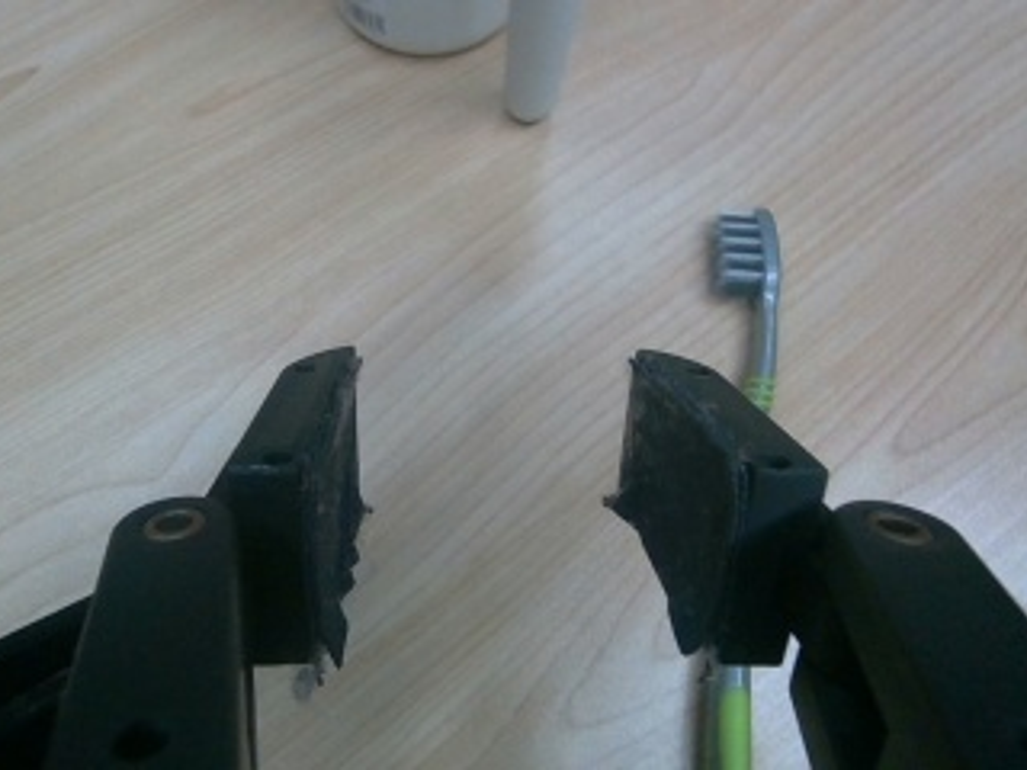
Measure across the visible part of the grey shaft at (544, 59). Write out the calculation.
Real size ~ 1.7 cm
Edges: (509, 58), (567, 61)
Apparent size = sqrt((567 - 509)**2 + (61 - 58)**2) = 58 px
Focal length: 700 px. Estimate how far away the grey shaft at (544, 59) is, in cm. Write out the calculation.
Distance = focal length * real size / apparent size = 700 * 1.7 / 58 = 20.5 cm
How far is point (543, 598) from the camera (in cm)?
18.2
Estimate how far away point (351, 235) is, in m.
0.22
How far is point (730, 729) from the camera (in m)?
0.16
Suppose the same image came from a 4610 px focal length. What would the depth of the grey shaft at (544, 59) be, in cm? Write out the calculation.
Distance = focal length * real size / apparent size = 4610 * 1.7 / 58 = 135.1 cm
